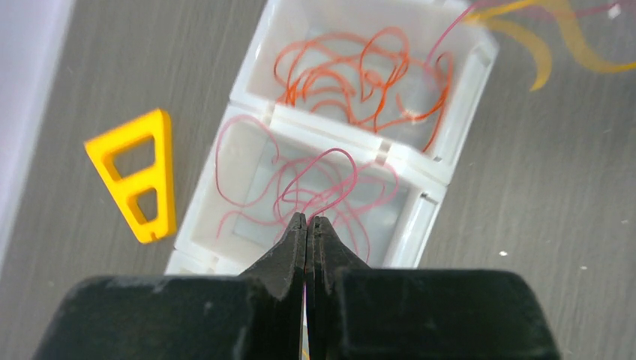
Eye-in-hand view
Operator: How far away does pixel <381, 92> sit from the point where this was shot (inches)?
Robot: Roughly 11.9 inches.
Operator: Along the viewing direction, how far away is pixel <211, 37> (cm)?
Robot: Its depth is about 34.3 centimetres.
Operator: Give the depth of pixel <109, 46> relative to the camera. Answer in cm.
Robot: Roughly 36.6 centimetres from the viewpoint.
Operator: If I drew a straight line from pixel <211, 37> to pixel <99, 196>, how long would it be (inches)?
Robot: Around 8.4 inches.
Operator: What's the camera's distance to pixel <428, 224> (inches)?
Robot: I'd estimate 10.1 inches.
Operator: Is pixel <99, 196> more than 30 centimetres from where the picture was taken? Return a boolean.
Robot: true
